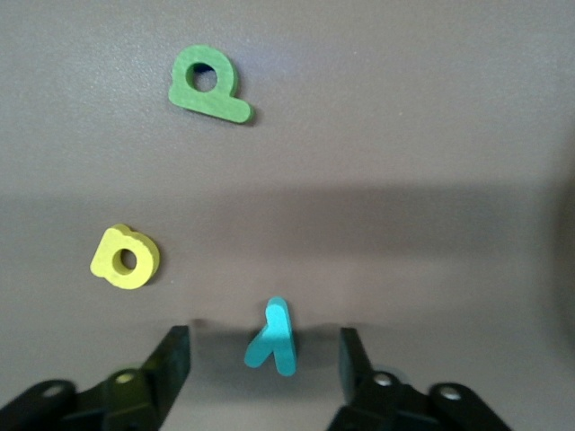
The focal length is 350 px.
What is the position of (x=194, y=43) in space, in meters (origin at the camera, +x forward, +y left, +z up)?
(0.136, 0.037, 0.068)

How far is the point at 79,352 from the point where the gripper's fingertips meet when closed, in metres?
0.09

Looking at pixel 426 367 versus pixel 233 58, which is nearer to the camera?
pixel 233 58

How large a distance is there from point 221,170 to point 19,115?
8.8 centimetres

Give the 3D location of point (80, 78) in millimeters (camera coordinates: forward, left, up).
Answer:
(140, 85, 56)

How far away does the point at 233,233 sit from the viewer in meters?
0.15

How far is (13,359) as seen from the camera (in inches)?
6.61

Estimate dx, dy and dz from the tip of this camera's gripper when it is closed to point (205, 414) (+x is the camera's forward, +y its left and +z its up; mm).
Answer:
(6, 31, -37)

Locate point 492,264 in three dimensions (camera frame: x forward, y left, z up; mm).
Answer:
(148, -87, -20)

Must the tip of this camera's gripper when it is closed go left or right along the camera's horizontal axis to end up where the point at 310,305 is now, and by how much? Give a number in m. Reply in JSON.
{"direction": "right", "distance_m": 0.020}

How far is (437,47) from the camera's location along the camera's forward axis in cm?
13.2

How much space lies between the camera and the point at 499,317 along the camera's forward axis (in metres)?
0.15

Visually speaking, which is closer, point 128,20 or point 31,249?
point 128,20

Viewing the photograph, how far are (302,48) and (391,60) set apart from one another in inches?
1.37

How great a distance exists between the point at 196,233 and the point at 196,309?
3.6 centimetres

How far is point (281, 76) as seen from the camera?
0.14 metres

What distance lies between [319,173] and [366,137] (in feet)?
0.08

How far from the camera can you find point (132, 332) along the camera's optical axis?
0.532 feet

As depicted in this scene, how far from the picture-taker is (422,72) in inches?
5.28

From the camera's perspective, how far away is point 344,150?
0.14m

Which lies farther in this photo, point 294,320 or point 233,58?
point 294,320

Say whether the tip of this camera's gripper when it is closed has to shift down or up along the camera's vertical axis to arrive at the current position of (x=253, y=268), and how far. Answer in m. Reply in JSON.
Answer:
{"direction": "up", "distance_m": 0.037}

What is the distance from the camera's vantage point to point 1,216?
153mm

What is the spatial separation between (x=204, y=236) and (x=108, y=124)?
0.06 meters

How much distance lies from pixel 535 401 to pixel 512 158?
11.4 centimetres
